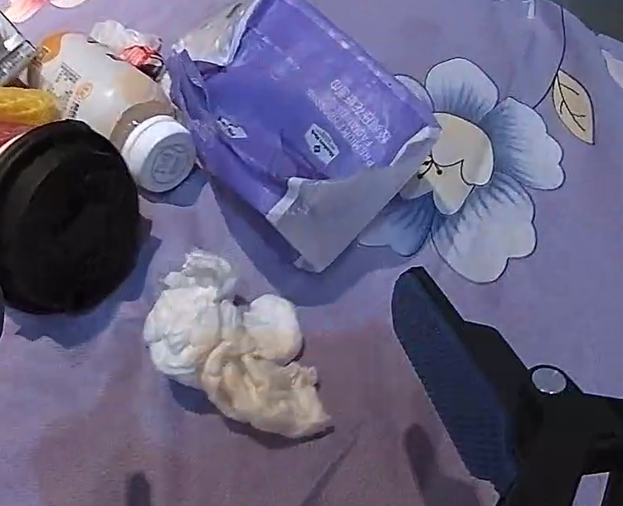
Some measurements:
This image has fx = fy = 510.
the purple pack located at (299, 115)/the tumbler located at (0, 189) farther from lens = purple pack
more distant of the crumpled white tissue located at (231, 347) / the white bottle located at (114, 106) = white bottle
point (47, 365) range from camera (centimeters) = 19.9
